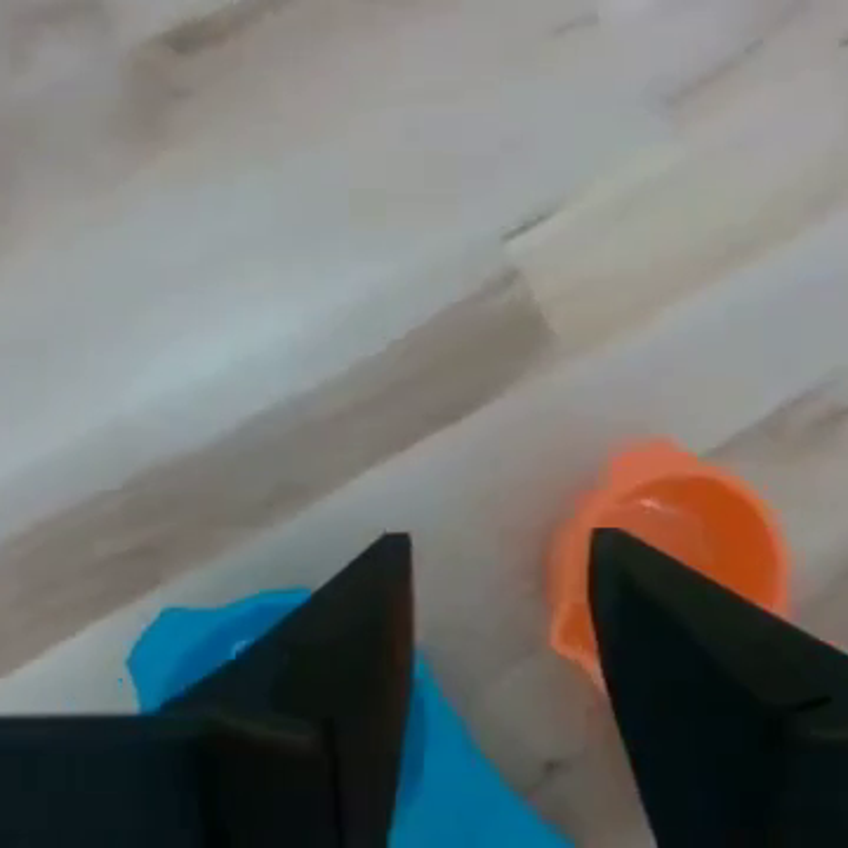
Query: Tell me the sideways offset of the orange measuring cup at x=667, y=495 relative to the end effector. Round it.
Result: right: 0.05 meters
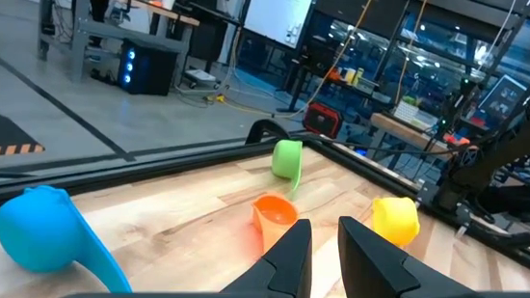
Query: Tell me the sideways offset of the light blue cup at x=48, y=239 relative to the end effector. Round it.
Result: left: 0.19 meters
